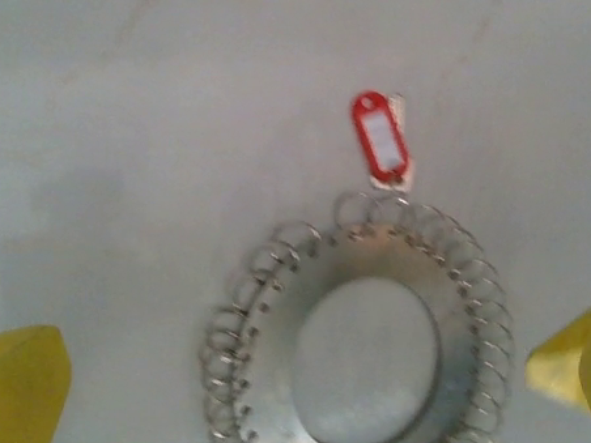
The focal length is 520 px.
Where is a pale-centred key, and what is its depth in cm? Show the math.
Position in the image: (379, 136)
Endpoints: (375, 92), (388, 188)
Span in pixels = √((388 − 375)² + (188 − 92)²) = 97 px
True span ≈ 5.0 cm
Depth = focal length × true span ÷ span in pixels = 520 × 5.0 ÷ 97 = 26.8 cm
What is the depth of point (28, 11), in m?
0.205
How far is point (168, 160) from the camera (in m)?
0.224
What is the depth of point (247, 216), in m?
0.237
